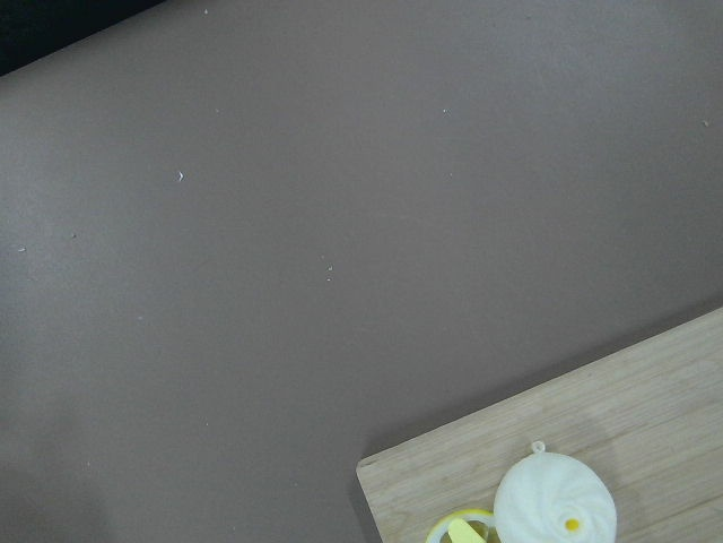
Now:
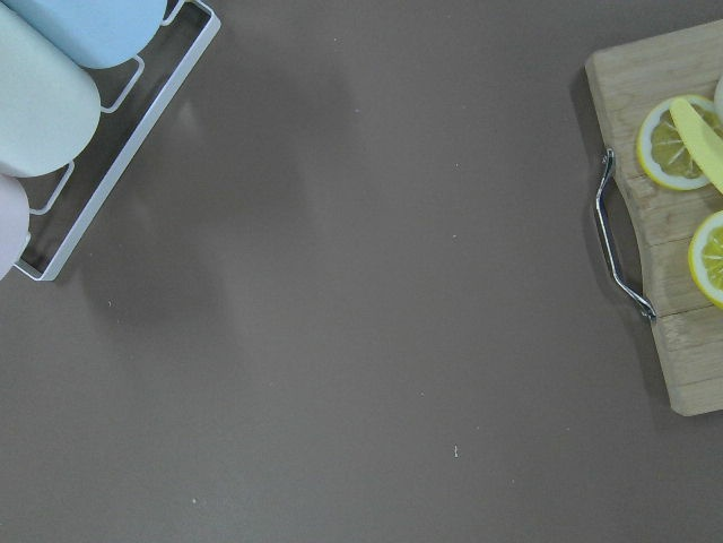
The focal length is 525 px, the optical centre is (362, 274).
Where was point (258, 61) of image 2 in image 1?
[11, 497]
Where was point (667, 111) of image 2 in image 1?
[445, 534]
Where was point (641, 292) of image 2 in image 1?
out of view
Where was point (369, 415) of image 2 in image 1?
out of view
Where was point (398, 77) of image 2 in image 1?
[160, 501]
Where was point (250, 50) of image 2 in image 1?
[2, 485]
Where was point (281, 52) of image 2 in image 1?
[35, 484]
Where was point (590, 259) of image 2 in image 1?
out of view
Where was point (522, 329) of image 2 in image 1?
out of view
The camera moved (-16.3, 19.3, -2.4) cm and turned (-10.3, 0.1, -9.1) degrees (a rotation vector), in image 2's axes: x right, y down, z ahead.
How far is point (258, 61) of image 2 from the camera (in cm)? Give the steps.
In image 1: (11, 497)
Lens distortion: small
Without the rotation = (11, 497) rotated by (10.3, -0.1, 9.1) degrees = (4, 339)
Disparity in y = 339 − 61 = 278 px
Pixels from centre = 339 − 274 = 65 px
Depth = (focal length × move down − pixels from centre × move ahead) ÷ disparity = (525 × 19.3 − 65 × (-2.4)) ÷ 278 = (10132.5 − (-156)) ÷ 278 = 10288.5 ÷ 278 = 37.0 cm
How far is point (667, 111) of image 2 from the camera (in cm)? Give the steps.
In image 1: (445, 534)
Lens distortion: small
Without the rotation = (445, 534) rotated by (10.3, -0.1, 9.1) degrees = (406, 434)
Disparity in y = 434 − 111 = 323 px
Pixels from centre = 434 − 274 = 160 px
Depth = (focal length × move down − pixels from centre × move ahead) ÷ disparity = (525 × 19.3 − 160 × (-2.4)) ÷ 323 = (10132.5 − (-384)) ÷ 323 = 10516.5 ÷ 323 = 32.6 cm
